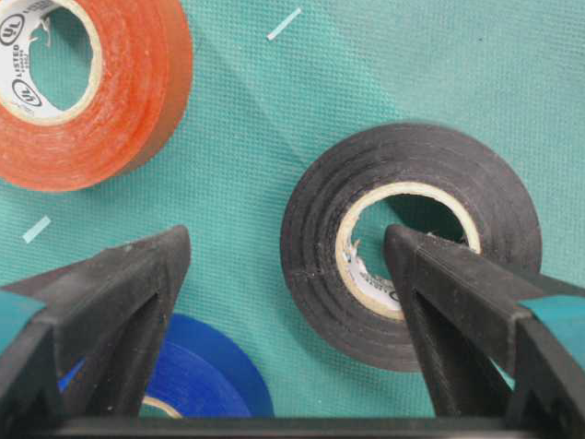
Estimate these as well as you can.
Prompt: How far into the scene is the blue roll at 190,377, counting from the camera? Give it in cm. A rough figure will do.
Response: 17

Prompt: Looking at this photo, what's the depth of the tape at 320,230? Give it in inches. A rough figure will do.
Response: 6

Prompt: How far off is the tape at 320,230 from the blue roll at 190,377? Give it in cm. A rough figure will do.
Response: 6

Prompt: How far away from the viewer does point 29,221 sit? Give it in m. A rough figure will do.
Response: 0.19

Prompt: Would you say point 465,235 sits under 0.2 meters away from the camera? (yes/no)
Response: yes

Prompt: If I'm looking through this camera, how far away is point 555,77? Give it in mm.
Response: 164

